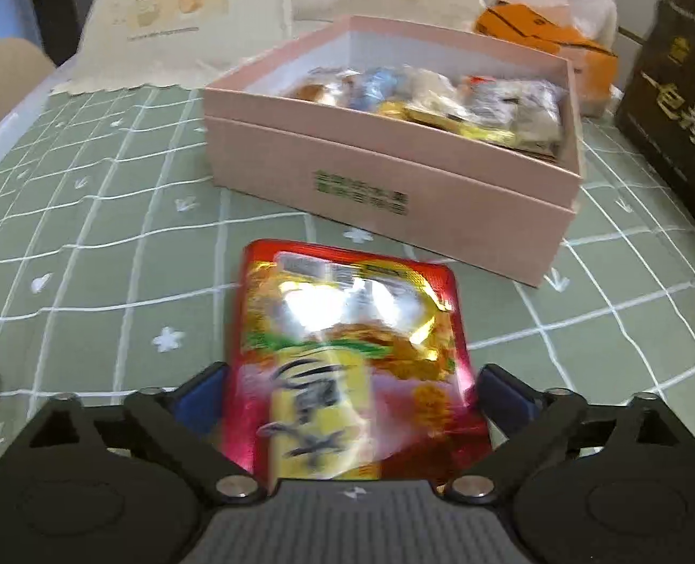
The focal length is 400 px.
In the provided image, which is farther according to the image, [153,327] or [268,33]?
[268,33]

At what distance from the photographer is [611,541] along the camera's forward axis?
1.44 inches

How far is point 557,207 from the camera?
151mm

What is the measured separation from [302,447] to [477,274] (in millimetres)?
124

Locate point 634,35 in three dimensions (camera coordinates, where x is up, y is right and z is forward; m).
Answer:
(0.800, 0.931, 0.861)

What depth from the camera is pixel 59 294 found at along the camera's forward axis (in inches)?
7.30

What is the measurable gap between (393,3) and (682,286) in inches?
23.02

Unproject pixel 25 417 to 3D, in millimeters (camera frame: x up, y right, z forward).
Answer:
(-65, -153, 135)

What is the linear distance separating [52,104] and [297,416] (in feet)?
1.81

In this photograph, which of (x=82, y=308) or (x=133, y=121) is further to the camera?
(x=133, y=121)

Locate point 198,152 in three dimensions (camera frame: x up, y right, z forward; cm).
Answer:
(9.6, -11.1, 27.2)

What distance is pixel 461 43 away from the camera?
0.28 m

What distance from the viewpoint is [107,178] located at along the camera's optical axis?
0.841ft

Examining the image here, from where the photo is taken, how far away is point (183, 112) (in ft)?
1.06

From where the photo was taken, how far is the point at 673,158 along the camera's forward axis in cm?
24.3

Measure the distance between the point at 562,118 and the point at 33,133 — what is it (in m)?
0.53

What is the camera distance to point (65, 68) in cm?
53.1

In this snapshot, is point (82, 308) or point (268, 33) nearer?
point (82, 308)

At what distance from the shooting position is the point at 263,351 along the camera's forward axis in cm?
13.3

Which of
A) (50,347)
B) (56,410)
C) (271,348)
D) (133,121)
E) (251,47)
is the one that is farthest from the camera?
(251,47)

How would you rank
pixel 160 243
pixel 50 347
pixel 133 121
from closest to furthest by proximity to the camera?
pixel 50 347 → pixel 160 243 → pixel 133 121

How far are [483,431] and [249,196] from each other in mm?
185

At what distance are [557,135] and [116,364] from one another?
264 mm
